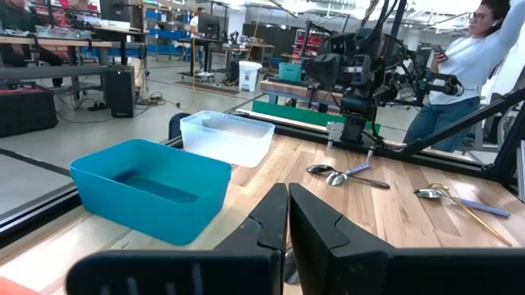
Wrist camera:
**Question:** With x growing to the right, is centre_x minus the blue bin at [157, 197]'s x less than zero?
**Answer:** no

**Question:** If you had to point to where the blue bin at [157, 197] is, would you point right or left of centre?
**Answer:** left

